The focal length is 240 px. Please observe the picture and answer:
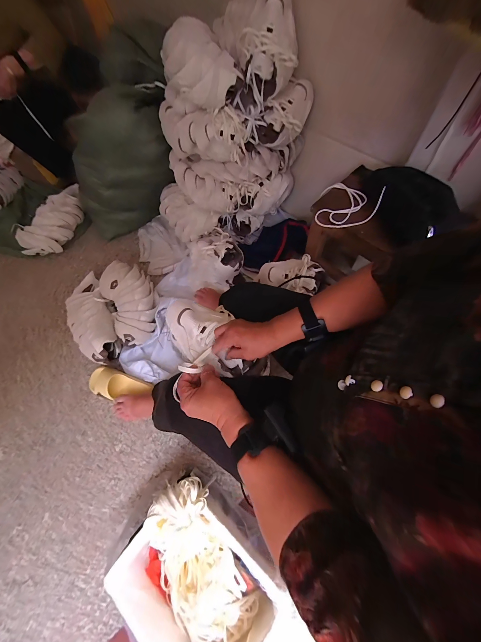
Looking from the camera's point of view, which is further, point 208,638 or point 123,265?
point 123,265

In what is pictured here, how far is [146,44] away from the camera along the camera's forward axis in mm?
915

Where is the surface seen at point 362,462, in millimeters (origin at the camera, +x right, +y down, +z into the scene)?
(96, 112, 190)

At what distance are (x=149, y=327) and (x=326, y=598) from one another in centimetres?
85.8

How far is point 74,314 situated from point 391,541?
1.06 meters

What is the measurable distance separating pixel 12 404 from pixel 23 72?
135.6 centimetres

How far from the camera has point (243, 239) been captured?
3.574 feet

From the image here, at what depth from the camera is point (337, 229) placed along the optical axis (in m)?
0.60

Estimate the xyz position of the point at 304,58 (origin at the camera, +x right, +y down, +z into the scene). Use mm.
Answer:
(225, -923, 841)

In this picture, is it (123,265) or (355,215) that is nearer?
(355,215)

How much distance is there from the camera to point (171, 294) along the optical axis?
3.319 feet

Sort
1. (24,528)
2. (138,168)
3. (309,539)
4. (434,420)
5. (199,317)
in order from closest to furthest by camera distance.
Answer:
(434,420)
(309,539)
(199,317)
(24,528)
(138,168)

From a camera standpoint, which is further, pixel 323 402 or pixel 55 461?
pixel 55 461

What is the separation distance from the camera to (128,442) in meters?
0.80

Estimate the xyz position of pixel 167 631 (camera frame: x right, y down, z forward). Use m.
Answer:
(-0.163, 0.694, 0.536)

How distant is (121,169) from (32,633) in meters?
1.41

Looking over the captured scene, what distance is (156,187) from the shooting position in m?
1.07

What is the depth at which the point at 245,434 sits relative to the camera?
321 millimetres

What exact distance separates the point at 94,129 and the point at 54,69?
2.117 ft

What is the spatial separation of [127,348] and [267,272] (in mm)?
596

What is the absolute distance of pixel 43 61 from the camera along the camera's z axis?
1048mm

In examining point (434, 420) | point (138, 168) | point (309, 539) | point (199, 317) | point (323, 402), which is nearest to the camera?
point (434, 420)

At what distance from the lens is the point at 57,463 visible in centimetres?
78.7
